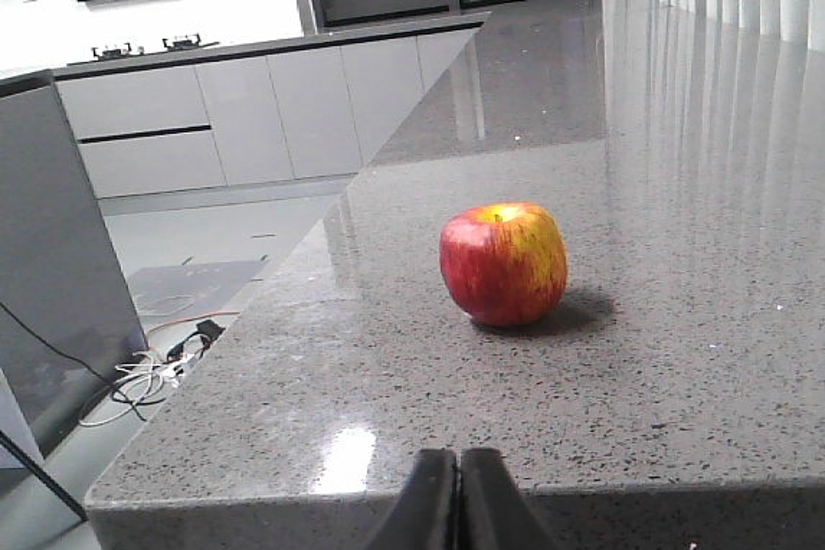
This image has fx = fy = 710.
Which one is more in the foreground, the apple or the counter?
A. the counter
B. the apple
A.
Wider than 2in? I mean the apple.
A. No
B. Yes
B.
